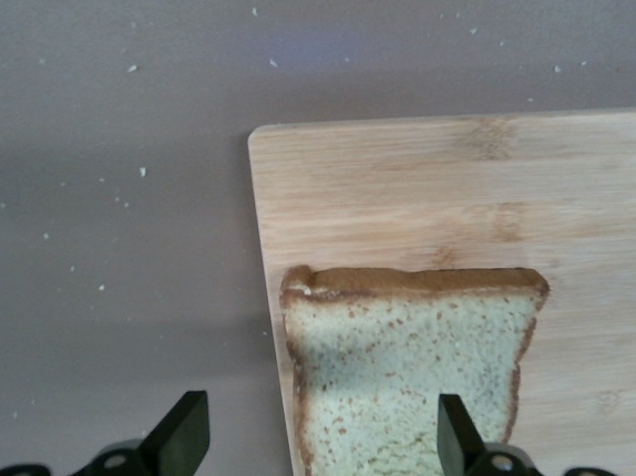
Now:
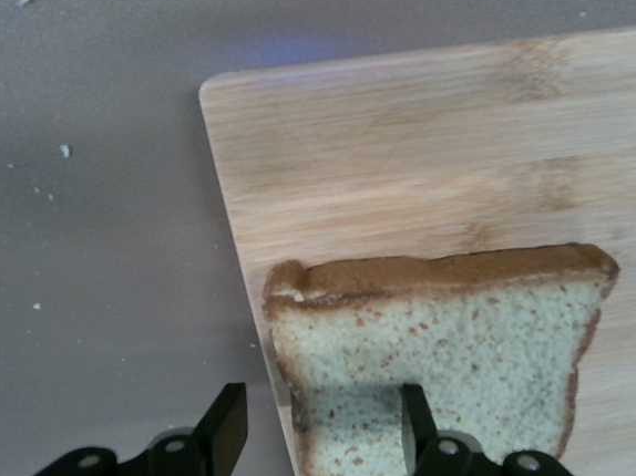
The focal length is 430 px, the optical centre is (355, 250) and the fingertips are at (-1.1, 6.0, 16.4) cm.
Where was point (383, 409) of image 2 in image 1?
[366, 387]
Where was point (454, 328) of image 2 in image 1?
[423, 325]
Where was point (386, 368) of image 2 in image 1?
[369, 353]
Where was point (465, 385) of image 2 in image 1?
[430, 373]
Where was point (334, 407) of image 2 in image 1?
[327, 382]
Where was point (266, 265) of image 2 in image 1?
[283, 267]
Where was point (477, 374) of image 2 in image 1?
[439, 364]
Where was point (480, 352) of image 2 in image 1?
[442, 346]
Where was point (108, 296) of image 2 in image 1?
[157, 284]
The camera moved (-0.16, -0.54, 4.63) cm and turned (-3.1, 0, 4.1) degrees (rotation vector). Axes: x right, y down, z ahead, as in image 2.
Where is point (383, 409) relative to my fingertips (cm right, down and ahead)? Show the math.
Match in image 1: (366, 387)
Lens distortion: small
Without the rotation = (366, 387) rotated by (3.1, 0, -4.1) degrees = (375, 361)
Shift in y = 361 - 409 = -48 px
Pixels from centre = 361 - 250 = 111 px
Depth = (focal length * move down - pixels from centre * move ahead) / shift = (430 * (-0.54) - 111 * 4.63) / (-48) = (-232.2 - 513.93) / (-48) = -746.13 / (-48) = 15.5 cm
Right of the camera = (x - centre x) * depth / focal length = (383 - 355) * 15.5 / 430 = 1.0 cm
Down from the camera = (y - centre y) * depth / focal length = (409 - 250) * 15.5 / 430 = 5.7 cm
From the fingertips = (right, down, depth) - fingertips = (1.0, 5.7, 15.5) - (-1.1, 6.0, 16.4) = (2.1, -0.3, -0.9) cm
Between the fingers? maybe
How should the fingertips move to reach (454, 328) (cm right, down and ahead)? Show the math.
Match in image 1: (423, 325)
Lens distortion: small
Without the rotation = (423, 325) rotated by (3.1, 0, -4.1) degrees = (427, 296)
Shift in y = 296 - 328 = -32 px
Pixels from centre = 296 - 250 = 46 px
Depth = (focal length * move down - pixels from centre * move ahead) / shift = (430 * (-0.54) - 46 * 4.63) / (-32) = (-232.2 - 212.98) / (-32) = -445.18 / (-32) = 13.9 cm
Right of the camera = (x - centre x) * depth / focal length = (454 - 355) * 13.9 / 430 = 3.2 cm
Down from the camera = (y - centre y) * depth / focal length = (328 - 250) * 13.9 / 430 = 2.5 cm
From the fingertips = (right, down, depth) - fingertips = (3.2, 2.5, 13.9) - (-1.1, 6.0, 16.4) = (4.3, -3.5, -2.5) cm
Between the fingers? no
